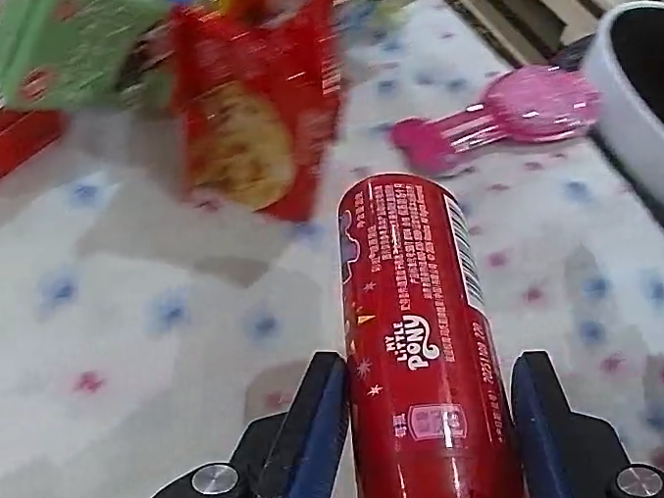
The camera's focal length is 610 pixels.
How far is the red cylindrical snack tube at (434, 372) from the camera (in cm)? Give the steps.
Real size ≈ 2.9 cm
Opposite edges: (349, 382), (498, 365)
Apparent size = √((498 − 349)² + (382 − 365)²) = 150 px
Depth = focal length × real size / apparent size = 610 × 2.9 / 150 = 11.8 cm
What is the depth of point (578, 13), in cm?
114.6
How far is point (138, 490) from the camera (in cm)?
13.7
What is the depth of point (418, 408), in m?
0.105
